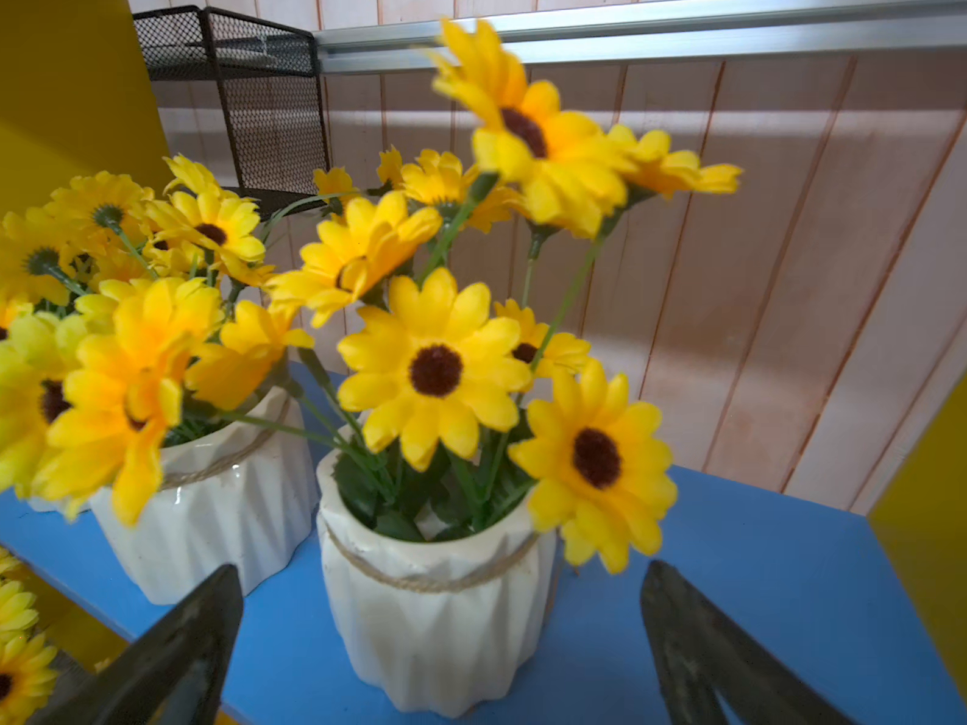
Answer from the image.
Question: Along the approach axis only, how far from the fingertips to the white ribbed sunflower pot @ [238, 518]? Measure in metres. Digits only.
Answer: 0.063

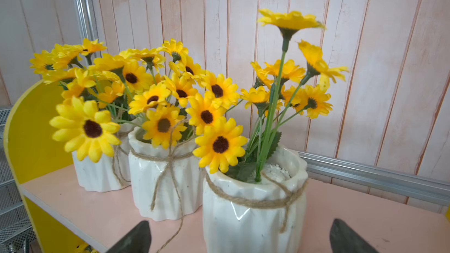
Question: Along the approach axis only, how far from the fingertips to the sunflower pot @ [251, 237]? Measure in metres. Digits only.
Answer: 0.019

